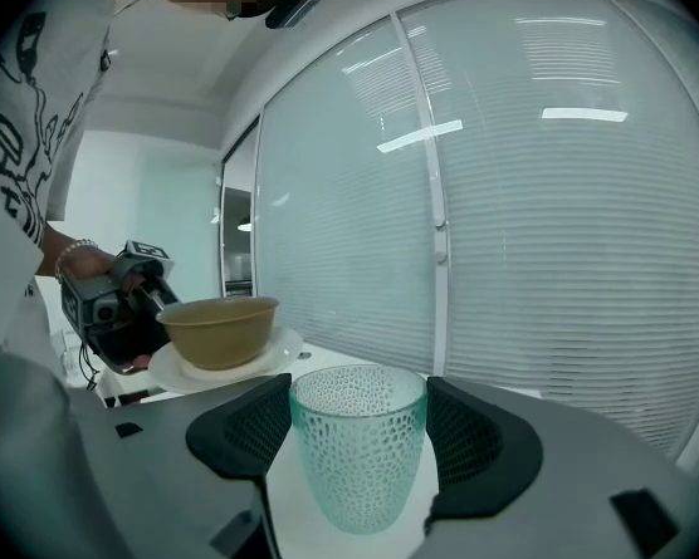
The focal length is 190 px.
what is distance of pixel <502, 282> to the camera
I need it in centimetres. Close to 40.5 centimetres.
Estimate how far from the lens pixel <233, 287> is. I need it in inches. Somewhere near 76.8 inches.
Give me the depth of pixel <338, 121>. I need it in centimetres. 68.0 centimetres, roughly.
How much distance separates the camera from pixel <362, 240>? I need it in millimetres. About 659 millimetres.
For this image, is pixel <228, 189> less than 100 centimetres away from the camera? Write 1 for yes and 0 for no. 0
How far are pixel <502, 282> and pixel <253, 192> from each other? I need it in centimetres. 134.4 centimetres or so.
